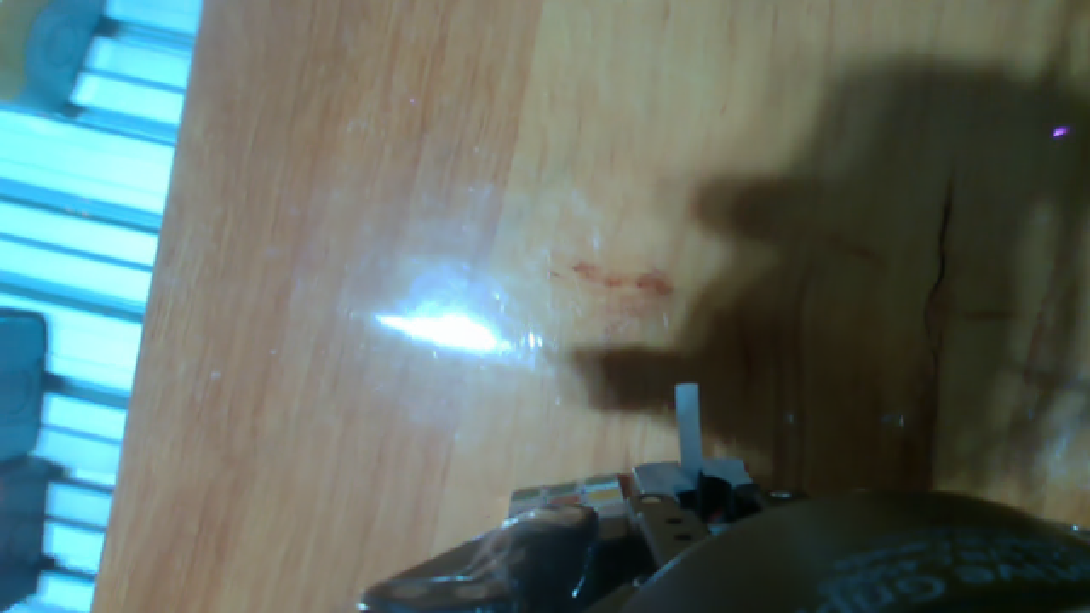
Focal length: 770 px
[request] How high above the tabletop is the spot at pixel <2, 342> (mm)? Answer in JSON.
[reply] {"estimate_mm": 21}
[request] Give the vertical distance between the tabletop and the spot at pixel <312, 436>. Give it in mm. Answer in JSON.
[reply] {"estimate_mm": 0}
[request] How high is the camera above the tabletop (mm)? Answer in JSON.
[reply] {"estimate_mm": 387}
